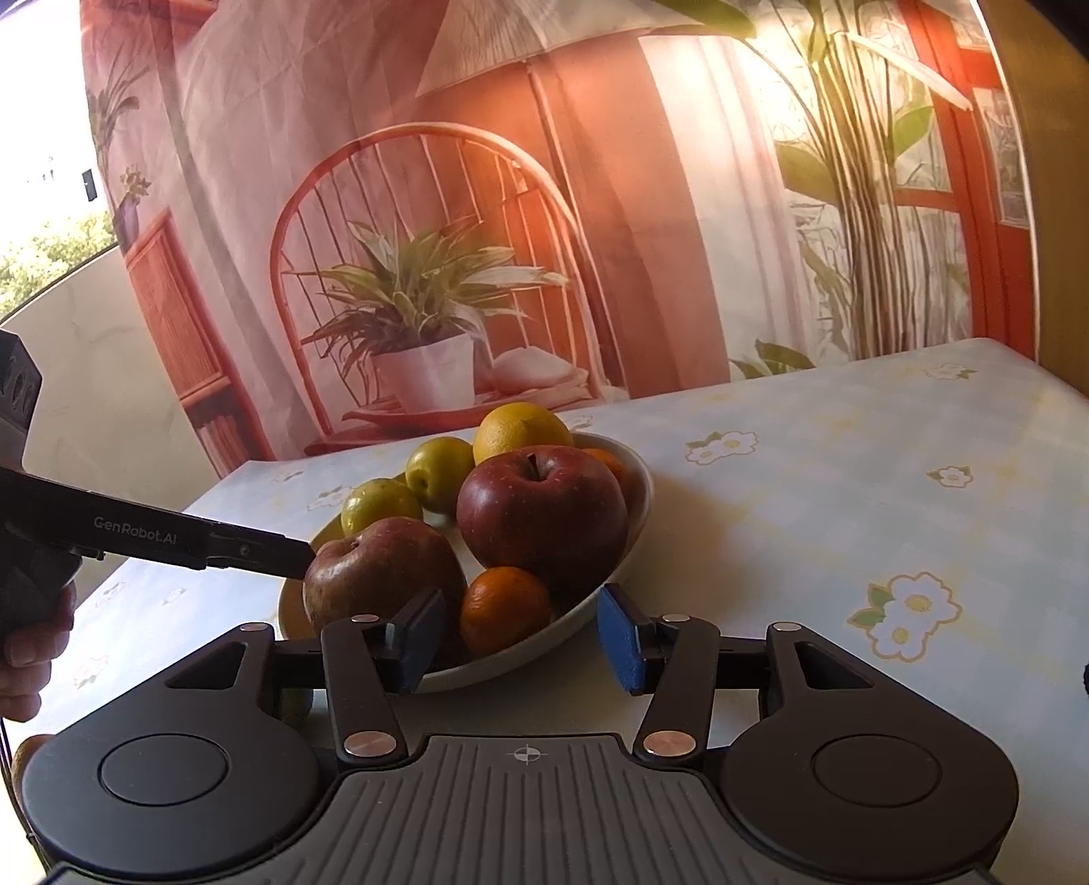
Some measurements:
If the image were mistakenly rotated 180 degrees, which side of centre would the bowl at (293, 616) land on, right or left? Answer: right
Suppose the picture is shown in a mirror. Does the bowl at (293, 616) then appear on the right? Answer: yes
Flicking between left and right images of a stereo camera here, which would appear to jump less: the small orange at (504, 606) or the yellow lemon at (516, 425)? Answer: the yellow lemon
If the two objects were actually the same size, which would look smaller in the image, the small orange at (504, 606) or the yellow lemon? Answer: the yellow lemon
